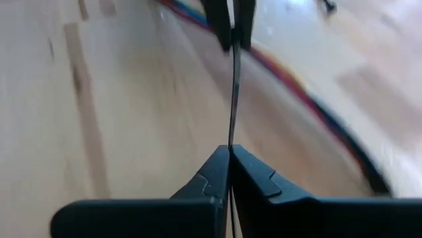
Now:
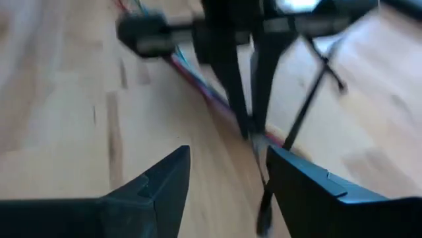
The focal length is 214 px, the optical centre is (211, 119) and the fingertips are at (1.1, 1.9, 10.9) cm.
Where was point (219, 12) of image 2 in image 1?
out of view
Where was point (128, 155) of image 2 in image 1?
[98, 86]
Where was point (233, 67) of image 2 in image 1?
out of view
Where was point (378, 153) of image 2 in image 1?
[369, 69]
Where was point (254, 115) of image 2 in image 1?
[237, 26]
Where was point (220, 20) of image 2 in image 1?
out of view
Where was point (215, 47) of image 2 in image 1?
out of view
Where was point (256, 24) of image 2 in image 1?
out of view
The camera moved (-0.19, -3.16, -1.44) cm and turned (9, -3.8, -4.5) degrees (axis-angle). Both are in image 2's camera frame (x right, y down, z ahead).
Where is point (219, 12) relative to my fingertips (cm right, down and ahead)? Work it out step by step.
Match in image 1: out of view, so can't triangulate
Estimated depth ≈ 14.7 cm
Right of the camera = (x - centre x) * depth / focal length = (219 - 211) * 14.7 / 214 = 0.5 cm
Down from the camera = (y - centre y) * depth / focal length = (12 - 119) * 14.7 / 214 = -7.3 cm
Offset = (right, down, depth) - fingertips = (0.5, -7.3, 14.7) - (1.1, 1.9, 10.9) = (-0.6, -9.2, 3.8) cm
Between the fingers? no
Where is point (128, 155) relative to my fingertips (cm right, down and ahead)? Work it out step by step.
Match in image 1: (98, 86)
Lens distortion: small
Corrected for the turn = (98, 86) rotated by (-9, 3.8, 4.5) degrees = (119, 113)
Disparity in y = 113 - 155 = -42 px
Pixels from centre = 113 - 119 = -6 px
Depth = (focal length * move down - pixels from centre * move ahead) / disparity = (214 * (-3.16) - (-6) * (-1.44)) / (-42) = (-676.24 - 8.64) / (-42) = -684.88 / (-42) = 16.3 cm
Right of the camera = (x - centre x) * depth / focal length = (128 - 211) * 16.3 / 214 = -6.3 cm
Down from the camera = (y - centre y) * depth / focal length = (155 - 119) * 16.3 / 214 = 2.7 cm
Offset = (right, down, depth) - fingertips = (-6.3, 2.7, 16.3) - (1.1, 1.9, 10.9) = (-7.4, 0.8, 5.4) cm
Between the fingers? no
